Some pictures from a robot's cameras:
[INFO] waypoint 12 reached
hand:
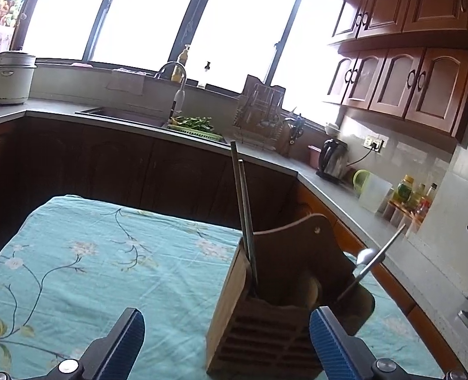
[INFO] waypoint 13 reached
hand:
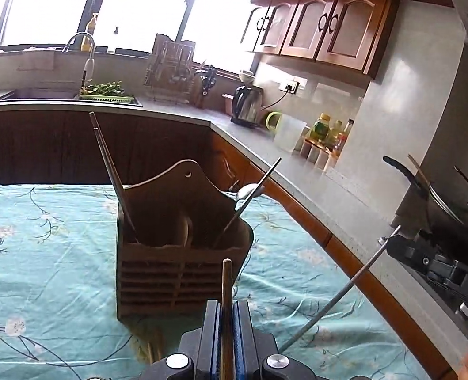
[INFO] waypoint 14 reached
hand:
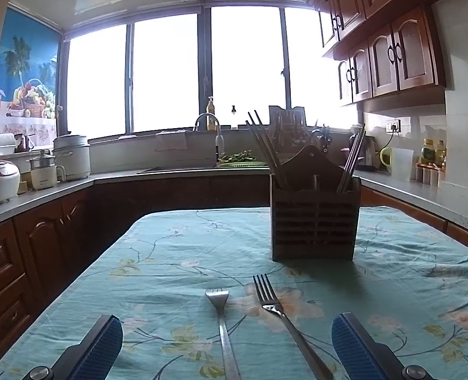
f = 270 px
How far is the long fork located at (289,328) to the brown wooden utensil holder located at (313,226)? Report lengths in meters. About 0.20m.
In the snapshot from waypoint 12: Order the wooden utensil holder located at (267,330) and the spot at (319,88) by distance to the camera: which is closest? The wooden utensil holder located at (267,330).
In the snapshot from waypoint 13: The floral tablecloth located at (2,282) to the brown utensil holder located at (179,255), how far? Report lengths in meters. About 0.22m.
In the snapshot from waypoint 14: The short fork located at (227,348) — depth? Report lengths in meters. About 0.25m.
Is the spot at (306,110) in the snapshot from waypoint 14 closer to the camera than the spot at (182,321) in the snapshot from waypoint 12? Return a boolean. False
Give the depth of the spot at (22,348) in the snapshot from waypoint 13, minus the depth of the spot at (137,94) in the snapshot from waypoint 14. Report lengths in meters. -1.91m.
